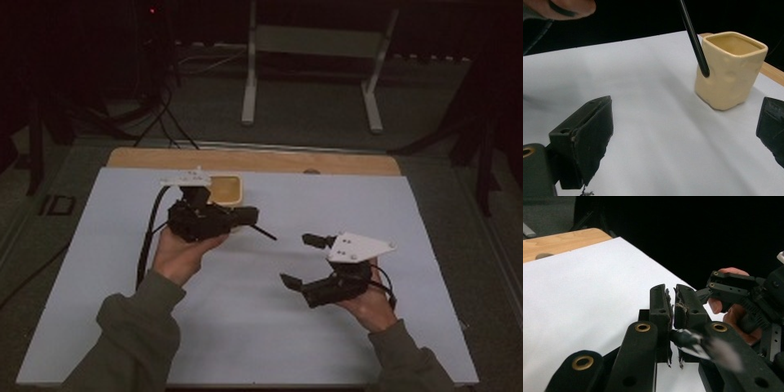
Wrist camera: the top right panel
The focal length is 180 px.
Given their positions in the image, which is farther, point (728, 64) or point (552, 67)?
point (552, 67)

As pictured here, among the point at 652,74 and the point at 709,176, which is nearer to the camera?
the point at 709,176

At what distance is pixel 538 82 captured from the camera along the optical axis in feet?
1.256

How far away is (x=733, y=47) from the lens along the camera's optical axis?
1.026 ft

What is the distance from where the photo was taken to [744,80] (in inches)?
10.56

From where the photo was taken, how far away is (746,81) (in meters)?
0.273

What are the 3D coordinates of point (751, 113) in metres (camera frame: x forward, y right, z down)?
(0.302, 0.174, 0.028)

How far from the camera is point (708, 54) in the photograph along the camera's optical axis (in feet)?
0.891

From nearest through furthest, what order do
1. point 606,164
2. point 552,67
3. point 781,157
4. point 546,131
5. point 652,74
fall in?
1. point 781,157
2. point 606,164
3. point 546,131
4. point 652,74
5. point 552,67

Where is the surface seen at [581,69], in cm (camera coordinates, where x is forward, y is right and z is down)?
(41.6, -16.4, -6.4)

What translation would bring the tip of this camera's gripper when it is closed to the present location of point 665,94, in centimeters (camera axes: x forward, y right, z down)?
(23.4, 0.8, -1.6)

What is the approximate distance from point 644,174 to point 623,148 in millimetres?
51

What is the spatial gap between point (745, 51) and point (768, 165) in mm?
186

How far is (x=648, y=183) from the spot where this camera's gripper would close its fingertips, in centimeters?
14.6

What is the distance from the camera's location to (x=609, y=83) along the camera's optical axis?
0.374m

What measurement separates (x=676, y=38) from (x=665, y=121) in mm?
346

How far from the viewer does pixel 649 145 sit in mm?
260

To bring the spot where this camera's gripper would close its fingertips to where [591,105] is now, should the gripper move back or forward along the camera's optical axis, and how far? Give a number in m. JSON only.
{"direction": "back", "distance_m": 0.024}

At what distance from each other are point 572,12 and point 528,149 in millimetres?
161

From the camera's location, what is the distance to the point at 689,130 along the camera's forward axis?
278mm

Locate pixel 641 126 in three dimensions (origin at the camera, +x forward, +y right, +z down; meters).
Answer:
(0.287, -0.018, 0.045)

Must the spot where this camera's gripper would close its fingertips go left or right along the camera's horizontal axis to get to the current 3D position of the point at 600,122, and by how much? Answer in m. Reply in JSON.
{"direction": "left", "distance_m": 0.042}

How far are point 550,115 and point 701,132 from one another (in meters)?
0.252

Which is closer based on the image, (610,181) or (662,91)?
(610,181)

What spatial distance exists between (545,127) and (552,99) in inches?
2.69

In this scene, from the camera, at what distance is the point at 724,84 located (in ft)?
0.862

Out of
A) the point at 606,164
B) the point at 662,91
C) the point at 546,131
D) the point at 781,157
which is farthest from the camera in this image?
the point at 662,91
